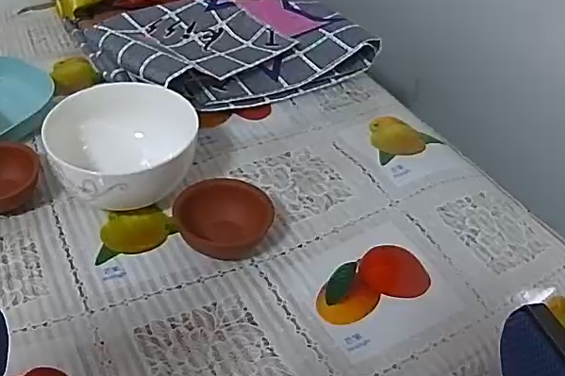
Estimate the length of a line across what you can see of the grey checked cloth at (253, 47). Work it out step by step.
Physical span ≈ 28.3 cm
Edges: (98, 71), (366, 31)
Apparent span = √((366 − 98)² + (71 − 31)²) = 271 px
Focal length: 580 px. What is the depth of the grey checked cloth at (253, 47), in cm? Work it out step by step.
Distance = focal length × physical span / apparent span = 580 × 28.3 / 271 = 60.6 cm
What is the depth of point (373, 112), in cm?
55.8
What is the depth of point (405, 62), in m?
0.758
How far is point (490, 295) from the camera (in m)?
0.382
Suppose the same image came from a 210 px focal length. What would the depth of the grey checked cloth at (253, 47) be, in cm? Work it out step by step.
Distance = focal length × physical span / apparent span = 210 × 28.3 / 271 = 21.9 cm
